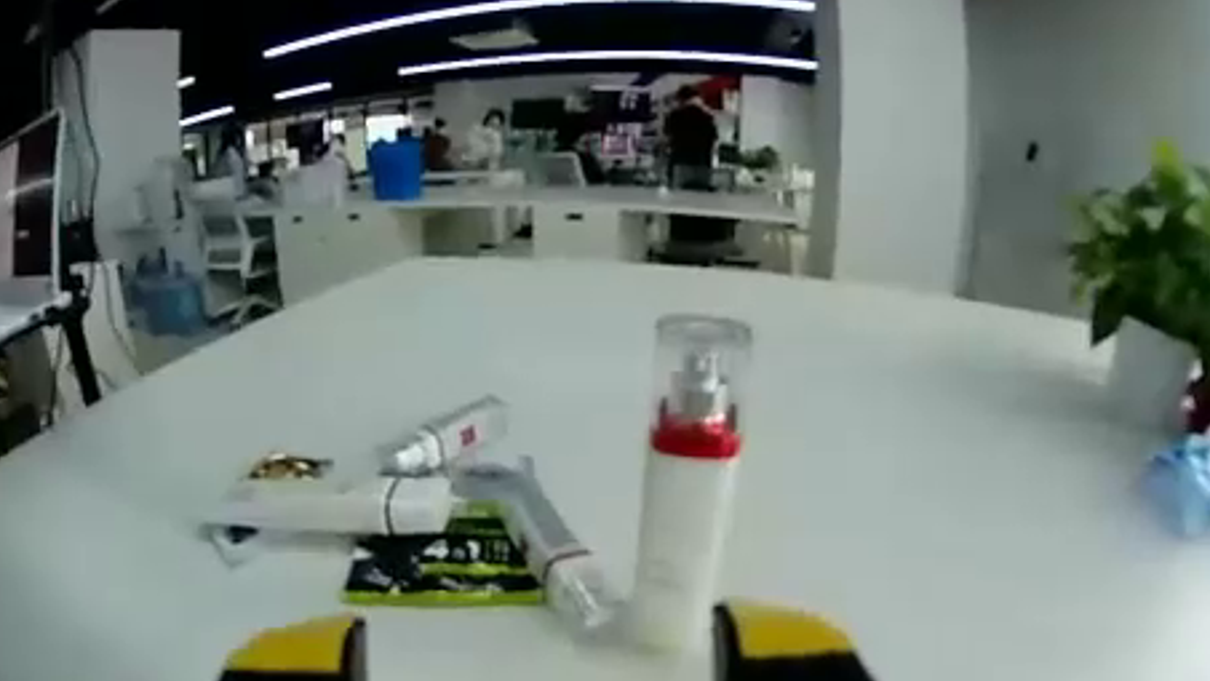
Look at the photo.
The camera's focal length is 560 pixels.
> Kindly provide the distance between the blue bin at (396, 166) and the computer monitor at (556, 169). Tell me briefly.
Roughly 121.7 cm in a straight line.
